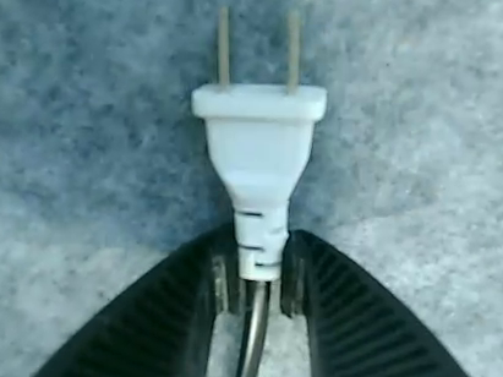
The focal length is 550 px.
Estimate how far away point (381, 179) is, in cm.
11.9
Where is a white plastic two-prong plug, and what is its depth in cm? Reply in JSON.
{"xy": [258, 124], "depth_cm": 10.2}
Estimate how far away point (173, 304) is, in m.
0.098
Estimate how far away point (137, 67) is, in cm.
11.0
